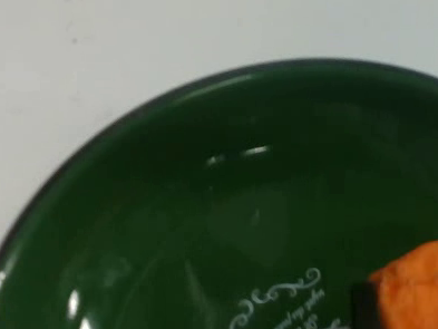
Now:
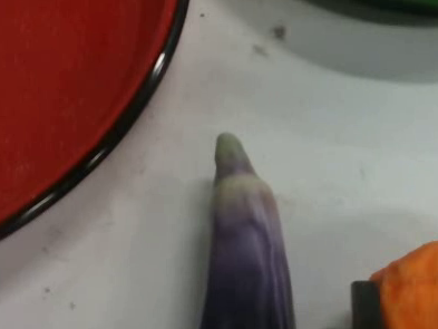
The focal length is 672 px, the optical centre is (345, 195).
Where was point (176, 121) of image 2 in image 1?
out of view
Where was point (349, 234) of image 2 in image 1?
out of view
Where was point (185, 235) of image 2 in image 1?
out of view
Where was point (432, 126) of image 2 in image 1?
out of view
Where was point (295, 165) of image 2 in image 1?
out of view
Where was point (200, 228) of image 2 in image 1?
out of view
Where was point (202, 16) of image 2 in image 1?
out of view
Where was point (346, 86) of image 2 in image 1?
out of view
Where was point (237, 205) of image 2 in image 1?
out of view
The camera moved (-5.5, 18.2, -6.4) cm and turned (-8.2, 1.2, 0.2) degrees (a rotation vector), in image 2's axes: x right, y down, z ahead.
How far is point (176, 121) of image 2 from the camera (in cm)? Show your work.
In image 1: out of view, so can't triangulate
Estimated depth ≈ 25.4 cm
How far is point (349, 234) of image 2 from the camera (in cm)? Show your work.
In image 1: out of view, so can't triangulate
Estimated depth ≈ 23.8 cm
